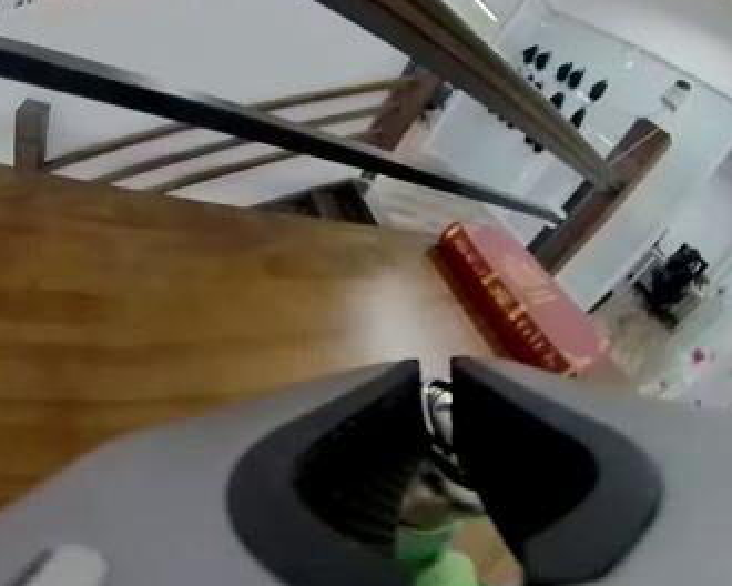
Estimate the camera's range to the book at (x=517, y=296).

About 0.41 m.

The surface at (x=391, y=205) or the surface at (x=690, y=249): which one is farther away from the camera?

The surface at (x=690, y=249) is deeper.

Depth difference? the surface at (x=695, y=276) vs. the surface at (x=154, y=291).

The surface at (x=695, y=276) sits 2.81 m further back.

